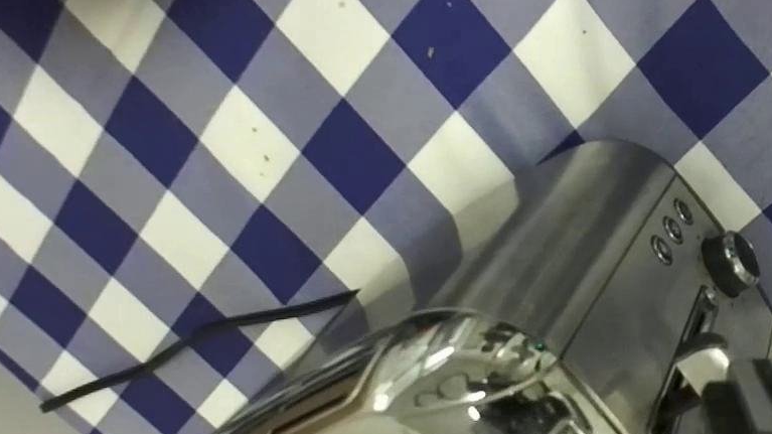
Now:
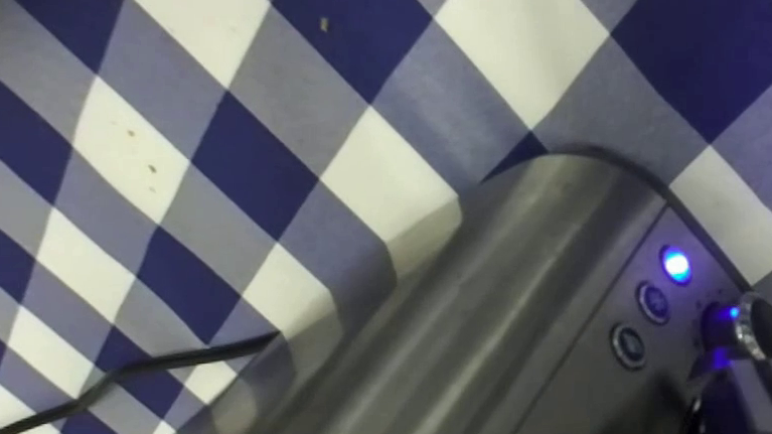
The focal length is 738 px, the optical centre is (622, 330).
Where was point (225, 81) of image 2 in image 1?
[343, 91]
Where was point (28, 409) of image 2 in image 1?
[91, 375]
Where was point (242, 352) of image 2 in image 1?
[314, 310]
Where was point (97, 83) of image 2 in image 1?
[234, 90]
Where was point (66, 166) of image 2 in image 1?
[189, 156]
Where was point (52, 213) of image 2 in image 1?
[166, 196]
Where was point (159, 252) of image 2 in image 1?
[256, 227]
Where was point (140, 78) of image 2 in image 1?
[272, 87]
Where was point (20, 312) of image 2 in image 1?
[109, 284]
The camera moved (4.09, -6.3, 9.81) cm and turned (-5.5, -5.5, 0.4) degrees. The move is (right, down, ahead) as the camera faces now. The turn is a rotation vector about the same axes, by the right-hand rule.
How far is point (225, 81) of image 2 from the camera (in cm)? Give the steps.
In image 1: (343, 91)
Lens distortion: small
Without the rotation = (343, 91) rotated by (5.5, 5.5, -0.4) degrees = (411, 21)
Disparity in x = 411 - 225 = 186 px
Pixels from centre = 411 - 622 = -211 px
Depth = (focal length * move right - pixels from centre * move ahead) / disparity = (738 * 4.09 - (-211) * 9.81) / 186 = (3018.42 - (-2069.91)) / 186 = 5088.33 / 186 = 27.4 cm
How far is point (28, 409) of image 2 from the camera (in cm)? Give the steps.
In image 1: (91, 375)
Lens distortion: small
Without the rotation = (91, 375) rotated by (5.5, 5.5, -0.4) degrees = (193, 307)
Disparity in x = 193 - 28 = 165 px
Pixels from centre = 193 - 622 = -429 px
Depth = (focal length * move right - pixels from centre * move ahead) / disparity = (738 * 4.09 - (-429) * 9.81) / 165 = (3018.42 - (-4208.49)) / 165 = 7226.91 / 165 = 43.8 cm
